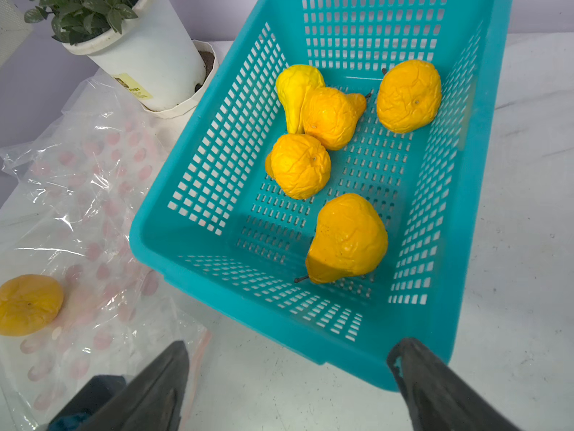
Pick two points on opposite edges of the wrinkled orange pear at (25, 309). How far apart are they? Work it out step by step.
Physical size ≈ 7.2 cm
Edge pixels: (13, 278), (34, 332)
Size in the image = sqrt((34 - 13)^2 + (332 - 278)^2) = 58 px
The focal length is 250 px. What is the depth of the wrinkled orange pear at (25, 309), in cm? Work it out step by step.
Depth = focal length * physical size / size in the image = 250 * 7.2 / 58 = 31.0 cm
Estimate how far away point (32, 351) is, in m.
0.339
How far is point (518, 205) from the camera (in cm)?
24.5
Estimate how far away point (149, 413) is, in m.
0.073
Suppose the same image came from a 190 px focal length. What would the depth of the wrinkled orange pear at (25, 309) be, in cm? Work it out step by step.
Depth = focal length * physical size / size in the image = 190 * 7.2 / 58 = 23.6 cm
